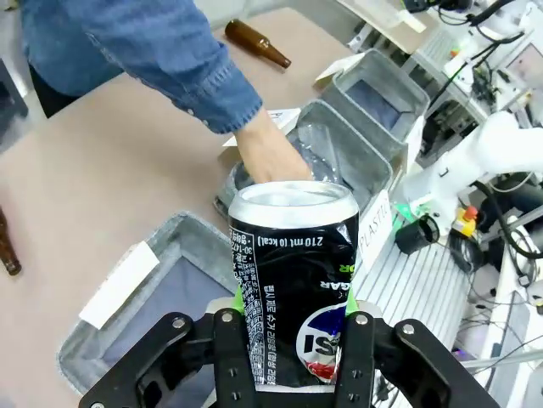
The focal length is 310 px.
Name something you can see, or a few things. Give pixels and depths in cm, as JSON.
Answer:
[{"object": "dented black can", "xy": [293, 272], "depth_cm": 10.2}]

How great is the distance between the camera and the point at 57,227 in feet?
1.239

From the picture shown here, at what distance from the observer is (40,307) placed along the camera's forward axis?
33.6cm

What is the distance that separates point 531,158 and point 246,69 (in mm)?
693

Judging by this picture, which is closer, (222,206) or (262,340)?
(262,340)

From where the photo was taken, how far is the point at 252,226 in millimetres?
99

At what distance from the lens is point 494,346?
0.689 metres

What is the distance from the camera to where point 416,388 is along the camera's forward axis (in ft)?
0.296

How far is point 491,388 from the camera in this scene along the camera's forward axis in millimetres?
615

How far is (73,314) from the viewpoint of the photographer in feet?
1.170

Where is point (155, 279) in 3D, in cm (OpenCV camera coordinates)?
(-18.3, 9.0, 42.9)

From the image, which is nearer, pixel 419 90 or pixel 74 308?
pixel 74 308

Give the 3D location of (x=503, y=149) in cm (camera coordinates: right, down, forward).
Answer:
(51.7, -16.0, 55.7)

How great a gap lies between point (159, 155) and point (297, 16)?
726 millimetres

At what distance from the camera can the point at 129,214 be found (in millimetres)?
432

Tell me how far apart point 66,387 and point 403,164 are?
0.754 metres

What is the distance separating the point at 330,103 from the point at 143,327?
54.6 centimetres

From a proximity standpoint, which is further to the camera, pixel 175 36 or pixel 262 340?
pixel 175 36
